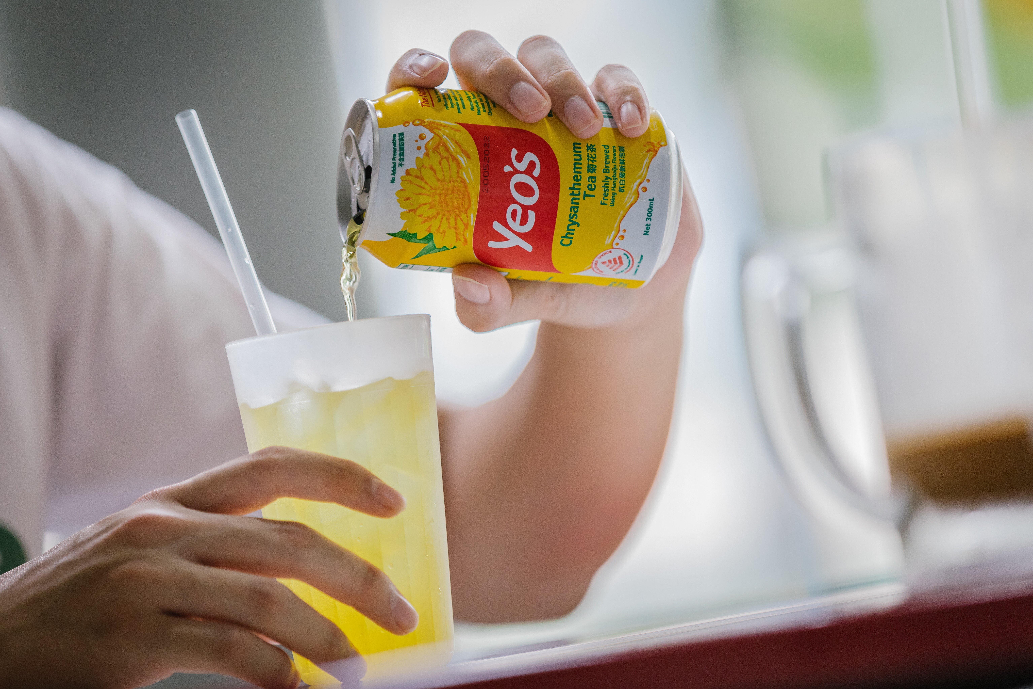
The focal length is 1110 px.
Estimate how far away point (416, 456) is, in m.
0.349
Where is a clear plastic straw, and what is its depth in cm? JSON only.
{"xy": [225, 220], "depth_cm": 38.8}
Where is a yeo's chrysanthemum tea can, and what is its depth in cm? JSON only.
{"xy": [505, 190], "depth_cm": 36.9}
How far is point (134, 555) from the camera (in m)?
0.311
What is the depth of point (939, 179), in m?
0.477
